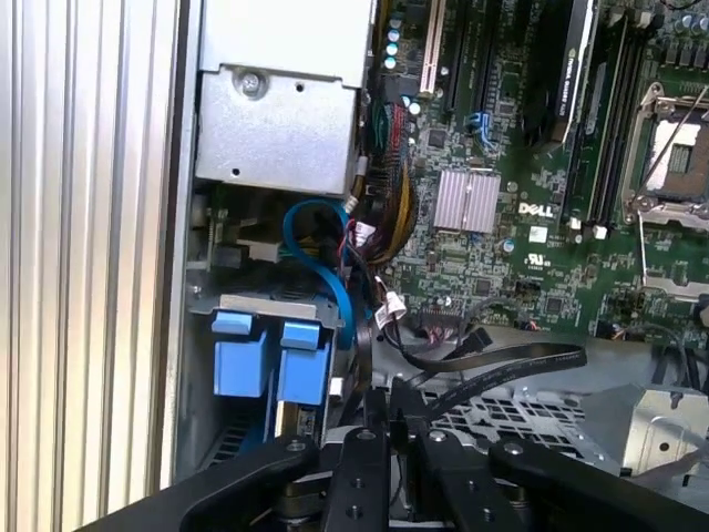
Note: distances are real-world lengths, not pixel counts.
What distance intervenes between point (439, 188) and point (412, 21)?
0.116 m

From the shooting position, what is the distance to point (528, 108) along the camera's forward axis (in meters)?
0.286

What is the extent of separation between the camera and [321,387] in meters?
0.205

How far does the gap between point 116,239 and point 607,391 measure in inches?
15.05

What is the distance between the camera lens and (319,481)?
10.7 centimetres

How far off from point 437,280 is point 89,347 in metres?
0.290

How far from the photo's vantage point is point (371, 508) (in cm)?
8.4

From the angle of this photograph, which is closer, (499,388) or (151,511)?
(151,511)

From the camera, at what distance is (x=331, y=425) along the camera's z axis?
25.3cm

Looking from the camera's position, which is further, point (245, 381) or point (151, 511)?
point (245, 381)

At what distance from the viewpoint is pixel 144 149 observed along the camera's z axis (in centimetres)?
34.1

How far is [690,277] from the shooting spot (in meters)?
0.336

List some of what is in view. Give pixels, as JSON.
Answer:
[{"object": "blue wire", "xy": [329, 275]}, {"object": "flat black wire", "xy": [505, 375]}]

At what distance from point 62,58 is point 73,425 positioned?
0.972ft

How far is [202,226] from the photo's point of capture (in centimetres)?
20.3

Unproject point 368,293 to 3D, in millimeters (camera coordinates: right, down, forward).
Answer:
(8, 13, 259)

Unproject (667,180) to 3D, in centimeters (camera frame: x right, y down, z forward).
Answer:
(23.2, -6.7, 32.1)
